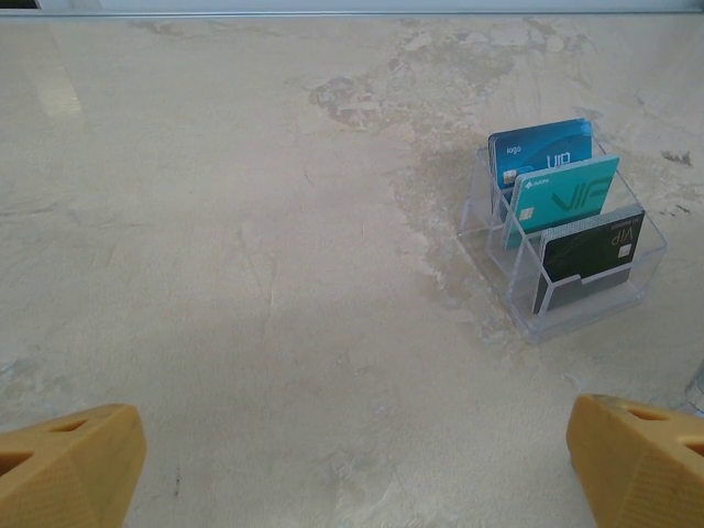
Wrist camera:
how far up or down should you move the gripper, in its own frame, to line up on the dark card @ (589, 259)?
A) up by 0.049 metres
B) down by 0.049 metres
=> B) down by 0.049 metres
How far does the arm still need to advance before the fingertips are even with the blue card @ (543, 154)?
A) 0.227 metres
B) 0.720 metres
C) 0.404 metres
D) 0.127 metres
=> A) 0.227 metres
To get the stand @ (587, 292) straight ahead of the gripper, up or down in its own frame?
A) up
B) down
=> B) down
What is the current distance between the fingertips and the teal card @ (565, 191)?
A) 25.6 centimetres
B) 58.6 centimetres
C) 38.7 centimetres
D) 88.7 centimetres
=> A) 25.6 centimetres
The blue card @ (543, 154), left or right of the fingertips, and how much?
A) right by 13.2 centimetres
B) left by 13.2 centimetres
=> A) right by 13.2 centimetres
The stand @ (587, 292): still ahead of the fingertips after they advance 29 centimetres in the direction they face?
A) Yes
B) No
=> B) No
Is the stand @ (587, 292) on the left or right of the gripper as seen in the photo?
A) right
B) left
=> A) right
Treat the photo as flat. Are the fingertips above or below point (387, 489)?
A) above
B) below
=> A) above
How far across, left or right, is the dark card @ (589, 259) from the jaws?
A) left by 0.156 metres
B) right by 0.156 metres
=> B) right by 0.156 metres
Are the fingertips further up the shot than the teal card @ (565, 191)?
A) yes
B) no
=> B) no
